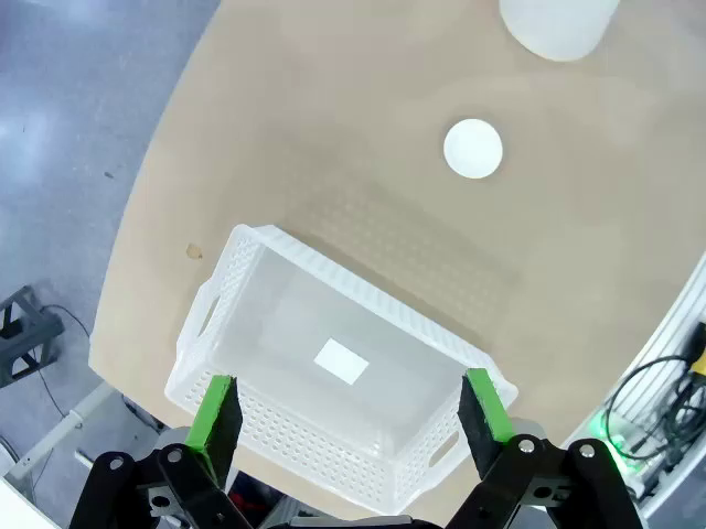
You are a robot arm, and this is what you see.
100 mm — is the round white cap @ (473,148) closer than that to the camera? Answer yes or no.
No

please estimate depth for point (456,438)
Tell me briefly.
Judging by eye, point (456,438) is 379 mm from the camera.

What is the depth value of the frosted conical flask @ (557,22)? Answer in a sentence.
The frosted conical flask @ (557,22) lies at roughly 246 mm from the camera.

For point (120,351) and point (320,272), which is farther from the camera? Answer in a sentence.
Of point (120,351) and point (320,272), the more distant from the viewpoint is point (120,351).

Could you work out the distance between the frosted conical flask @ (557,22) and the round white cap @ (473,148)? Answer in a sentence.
From the frosted conical flask @ (557,22) to the round white cap @ (473,148) it is 140 mm.

